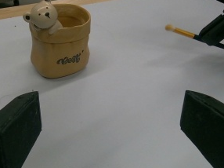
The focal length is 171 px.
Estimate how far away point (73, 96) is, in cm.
23.0
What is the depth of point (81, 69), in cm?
26.6
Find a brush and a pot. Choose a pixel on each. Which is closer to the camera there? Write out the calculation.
Brush: at (181, 32), depth: about 26.5 cm
Pot: at (59, 46), depth: about 20.9 cm
Compare the depths: 20.9 < 26.5
Answer: pot
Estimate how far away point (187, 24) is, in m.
0.402
